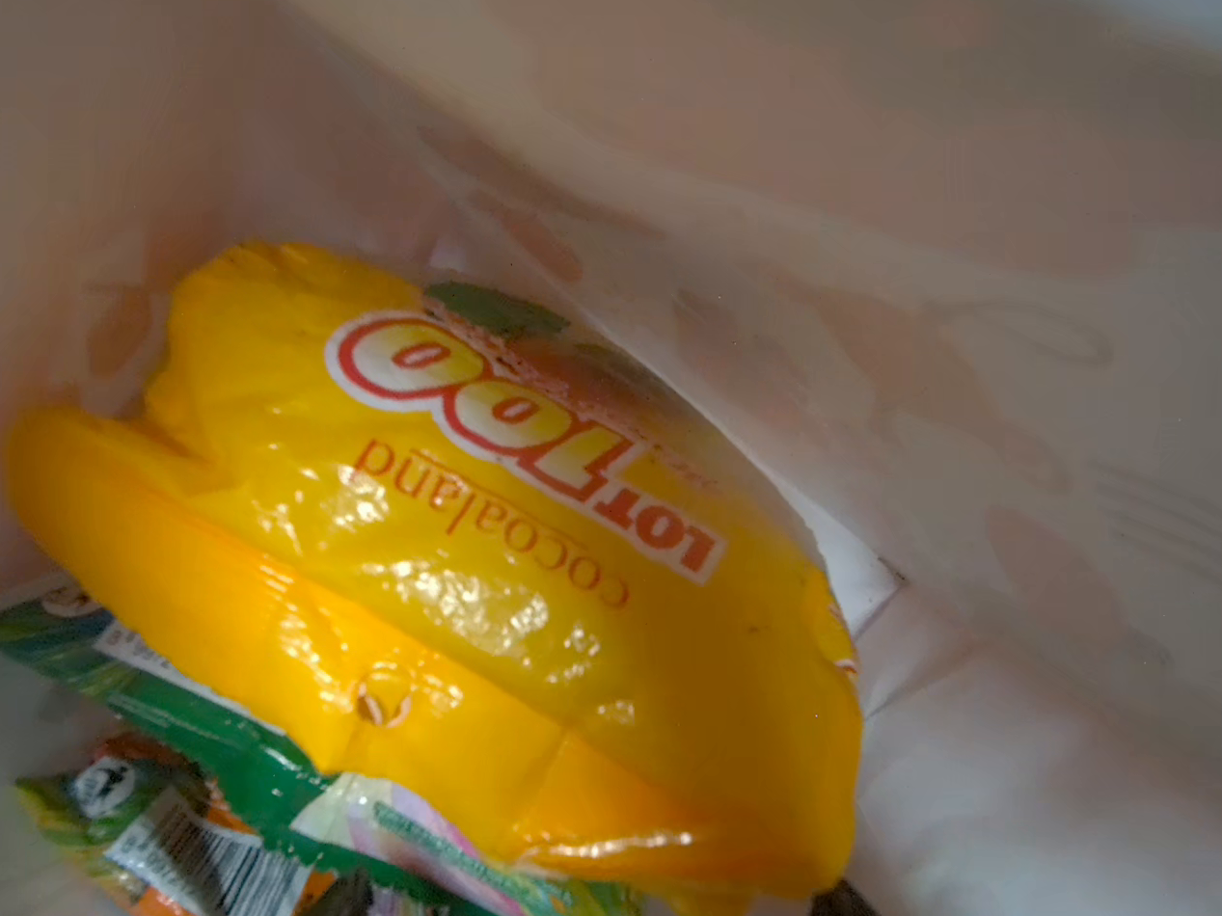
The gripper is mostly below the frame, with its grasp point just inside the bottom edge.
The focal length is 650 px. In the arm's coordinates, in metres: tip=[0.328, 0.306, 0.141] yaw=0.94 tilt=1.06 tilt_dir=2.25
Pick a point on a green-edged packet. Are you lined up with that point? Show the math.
Green-edged packet: pixel (189, 717)
Going straight down, the gripper lands at: (588, 902)
Gap right in the picture: about -0.060 m
Gap up in the picture: about 0.026 m
Picture right, in the arm's axes = (cos(yaw), sin(yaw)) = (cos(0.94), sin(0.94)) = (0.590, 0.808)
Picture up, in the arm's axes = (-sin(yaw), cos(yaw)) = (-0.808, 0.590)
Move = gap right * picture right + gap up * picture up = -0.060 * (0.590, 0.808) + 0.026 * (-0.808, 0.590) = (-0.056, -0.033) m
Goal = tip + move = (0.328, 0.306) + (-0.056, -0.033) = (0.272, 0.273) m
Length of the move = sqrt((-0.056)^2 + (-0.033)^2) = 0.065 m
Lined up (within 0.02 m)? 0.065 >= 0.02, so no
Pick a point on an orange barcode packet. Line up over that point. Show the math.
Orange barcode packet: pixel (189, 857)
Going straight down, the gripper lands at: (588, 902)
Gap right in the picture: about -0.056 m
Gap up in the picture: about 0.009 m
Picture right, in the arm's axes = (cos(yaw), sin(yaw)) = (cos(0.94), sin(0.94)) = (0.590, 0.808)
Picture up, in the arm's axes = (-sin(yaw), cos(yaw)) = (-0.808, 0.590)
Move = gap right * picture right + gap up * picture up = -0.056 * (0.590, 0.808) + 0.009 * (-0.808, 0.590) = (-0.040, -0.040) m
Goal = tip + move = (0.328, 0.306) + (-0.040, -0.040) = (0.288, 0.266) m
Length of the move = sqrt((-0.040)^2 + (-0.040)^2) = 0.057 m
Lined up before moving (within 0.02 m)? 0.057 >= 0.02, so no
